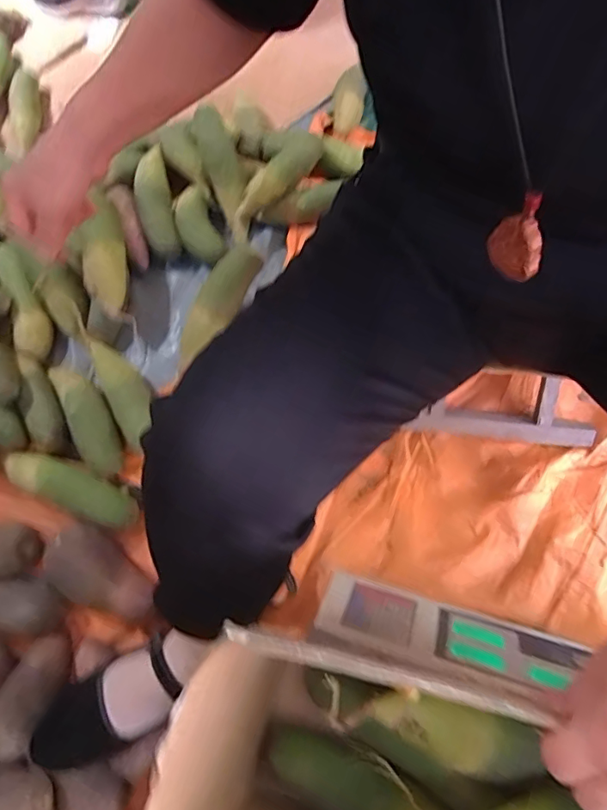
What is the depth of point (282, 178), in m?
0.819
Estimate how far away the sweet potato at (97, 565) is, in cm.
63.6
